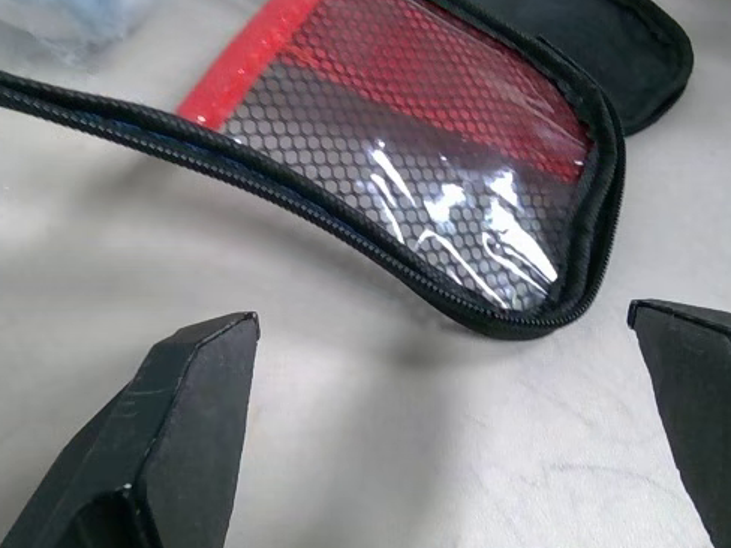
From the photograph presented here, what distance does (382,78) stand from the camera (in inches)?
6.57

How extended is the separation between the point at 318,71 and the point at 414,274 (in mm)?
65

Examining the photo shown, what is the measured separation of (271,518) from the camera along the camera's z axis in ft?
0.38

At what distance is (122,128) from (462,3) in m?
0.14

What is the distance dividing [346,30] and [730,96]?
0.581 ft

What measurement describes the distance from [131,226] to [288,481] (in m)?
0.07

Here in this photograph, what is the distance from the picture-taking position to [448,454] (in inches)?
5.22

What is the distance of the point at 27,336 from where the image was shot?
12.2 cm

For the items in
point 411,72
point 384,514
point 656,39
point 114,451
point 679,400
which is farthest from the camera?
point 656,39

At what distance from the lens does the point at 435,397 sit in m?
0.14

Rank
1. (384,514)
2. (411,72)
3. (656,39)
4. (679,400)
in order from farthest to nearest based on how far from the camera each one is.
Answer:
(656,39), (411,72), (384,514), (679,400)

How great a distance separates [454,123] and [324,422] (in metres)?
0.09

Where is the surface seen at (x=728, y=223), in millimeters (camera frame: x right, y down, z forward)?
(125, -17, 197)

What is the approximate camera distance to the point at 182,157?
0.11 metres

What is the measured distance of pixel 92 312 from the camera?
0.419ft

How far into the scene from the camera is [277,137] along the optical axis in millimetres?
141

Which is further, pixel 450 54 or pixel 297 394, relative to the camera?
pixel 450 54

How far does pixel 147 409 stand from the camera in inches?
2.69

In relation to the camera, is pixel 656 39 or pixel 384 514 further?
pixel 656 39

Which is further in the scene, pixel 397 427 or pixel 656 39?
pixel 656 39

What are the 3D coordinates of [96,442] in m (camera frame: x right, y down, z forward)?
(-0.029, 0.018, 0.065)

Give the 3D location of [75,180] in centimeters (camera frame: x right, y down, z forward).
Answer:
(-7.0, -2.3, 14.3)
